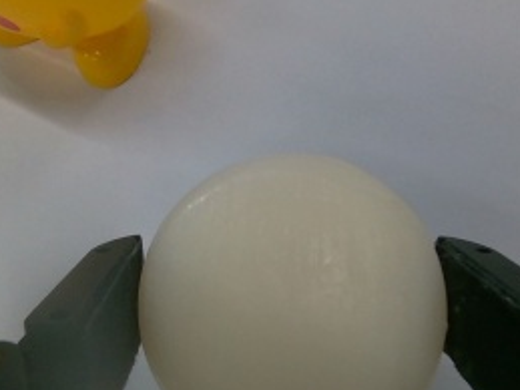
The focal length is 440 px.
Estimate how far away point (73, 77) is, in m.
0.20
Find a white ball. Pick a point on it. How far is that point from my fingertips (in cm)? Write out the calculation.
Where the fingertips would meet: pixel (284, 270), depth ≈ 11.2 cm
White ball: pixel (294, 292), depth ≈ 7.4 cm
Forward = object depth - fingertip depth = 7.4 - 11.2 = -3.8 cm
Right of the fingertips ≈ -0.1 cm
Down from the fingertips ≈ 0.1 cm
Total distance = √(forward² + right² + down²) = √((-3.8)² + (-0.1)² + 0.1²) = 3.8 cm
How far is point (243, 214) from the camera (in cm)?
7.9
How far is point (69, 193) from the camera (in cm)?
18.3
